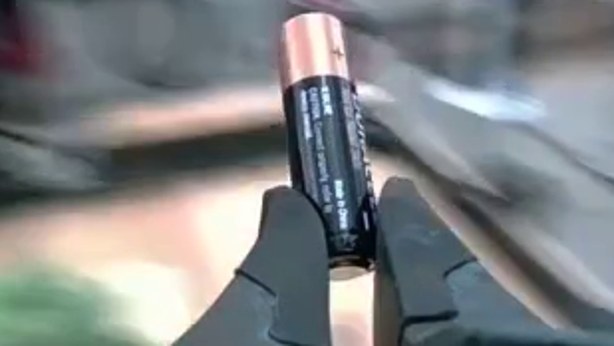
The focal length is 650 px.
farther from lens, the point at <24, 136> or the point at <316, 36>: the point at <24, 136>
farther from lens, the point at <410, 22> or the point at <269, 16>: the point at <410, 22>
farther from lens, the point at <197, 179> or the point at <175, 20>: the point at <175, 20>
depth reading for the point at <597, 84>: 9.5 feet
